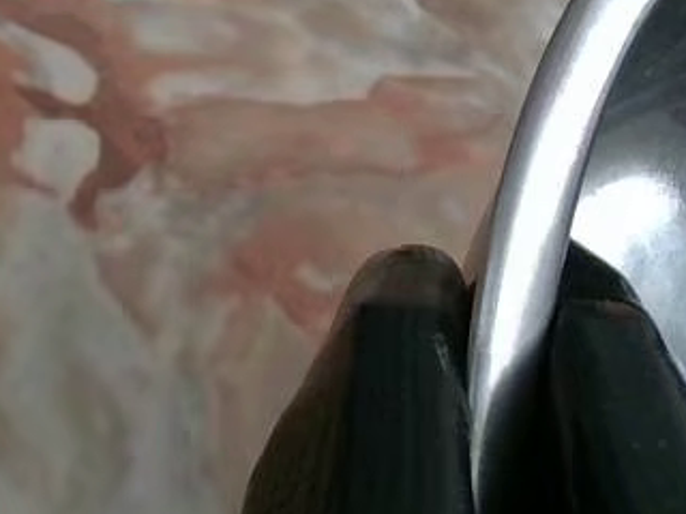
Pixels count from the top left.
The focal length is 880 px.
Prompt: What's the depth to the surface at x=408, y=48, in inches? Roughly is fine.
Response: Roughly 15 inches

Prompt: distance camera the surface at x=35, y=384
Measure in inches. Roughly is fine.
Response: Roughly 8 inches

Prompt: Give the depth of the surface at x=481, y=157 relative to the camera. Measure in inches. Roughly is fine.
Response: Roughly 14 inches

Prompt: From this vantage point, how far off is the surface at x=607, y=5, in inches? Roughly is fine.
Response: Roughly 3 inches

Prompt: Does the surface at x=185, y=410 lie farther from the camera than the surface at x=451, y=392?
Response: Yes

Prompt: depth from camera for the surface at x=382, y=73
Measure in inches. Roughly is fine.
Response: Roughly 14 inches

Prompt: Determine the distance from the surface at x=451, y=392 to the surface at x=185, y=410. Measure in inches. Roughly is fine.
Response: Roughly 7 inches

